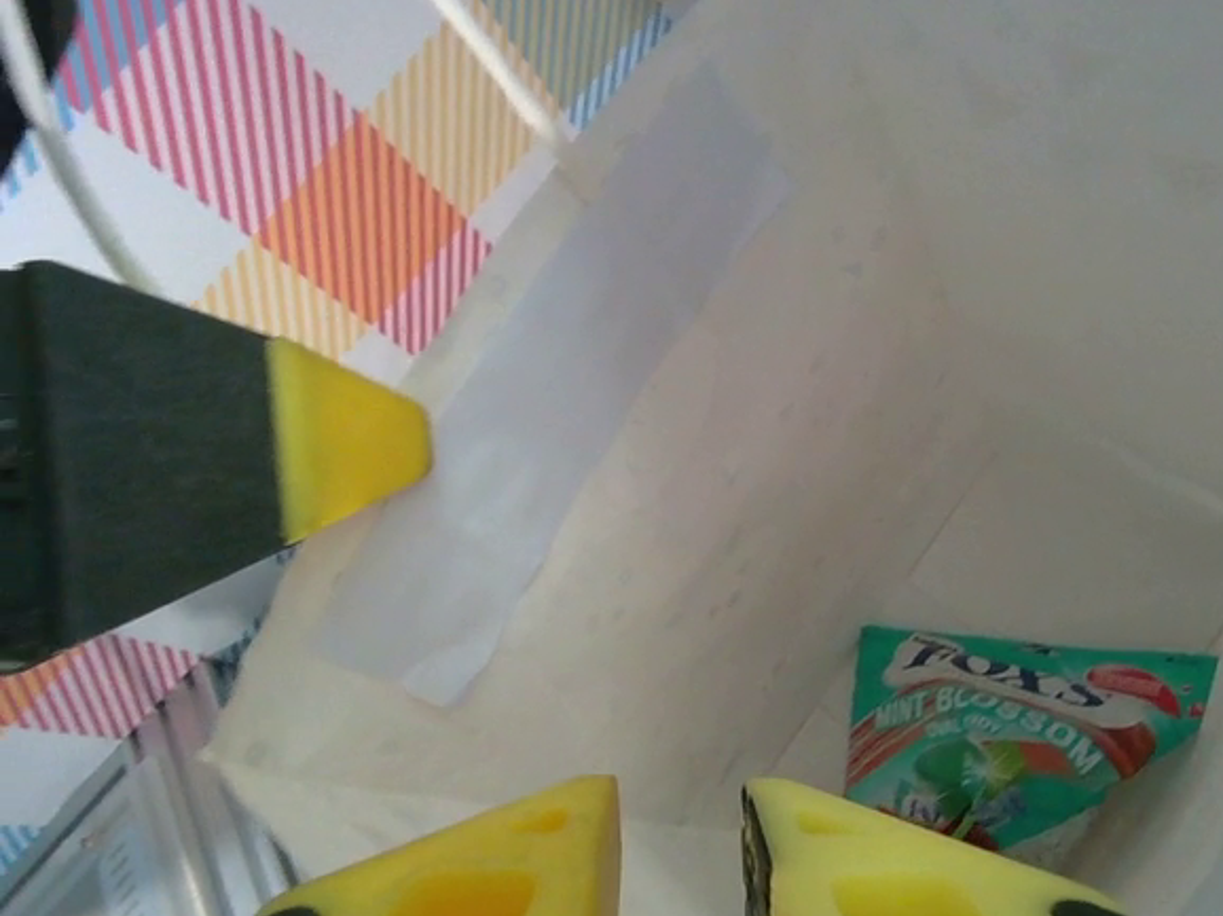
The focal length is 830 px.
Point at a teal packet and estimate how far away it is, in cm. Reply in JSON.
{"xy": [1016, 741], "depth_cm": 30.8}
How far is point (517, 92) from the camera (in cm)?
47.7
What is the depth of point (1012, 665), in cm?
32.8
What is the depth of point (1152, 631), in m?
0.327
